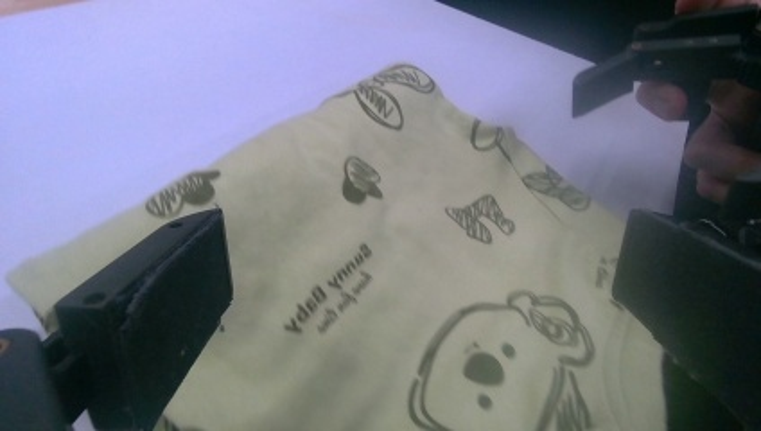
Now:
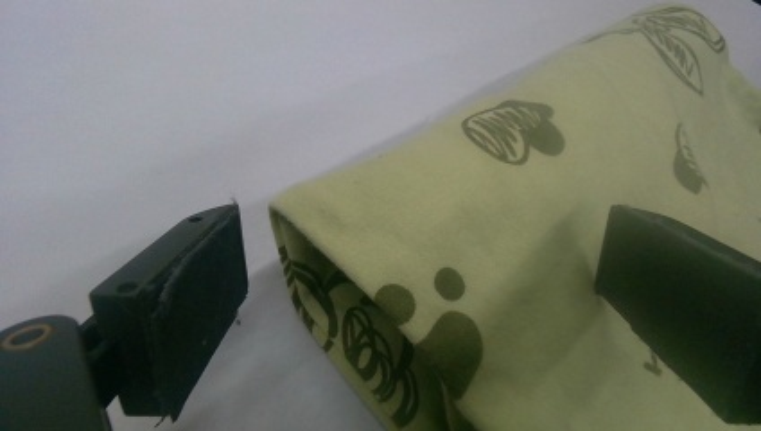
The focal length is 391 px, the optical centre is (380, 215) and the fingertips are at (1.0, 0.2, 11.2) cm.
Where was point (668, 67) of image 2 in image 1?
[367, 115]
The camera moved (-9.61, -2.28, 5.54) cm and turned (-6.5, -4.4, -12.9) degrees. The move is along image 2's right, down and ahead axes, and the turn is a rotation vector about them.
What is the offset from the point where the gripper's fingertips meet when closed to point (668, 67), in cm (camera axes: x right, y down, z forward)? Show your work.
In image 1: (367, 115)
Lens distortion: small
Corrected for the turn = (367, 115) rotated by (6.5, 4.4, 12.9) degrees = (426, 69)
Parallax in x = 426 − 668 = -242 px
Pixels from centre = 426 − 380 = 46 px
Depth = (focal length × move right − pixels from centre × move ahead) / parallax = (391 × (-9.61) − 46 × 5.54) / (-242) = (-3757.51 − 254.84) / (-242) = -4012.35 / (-242) = 16.6 cm
Right of the camera ≈ 12.4 cm
Down from the camera ≈ -6.4 cm
From the fingertips = (right, down, depth) − fingertips = (12.4, -6.4, 16.6) − (1.0, 0.2, 11.2) = (11.4, -6.6, 5.4) cm
Between the fingers? no
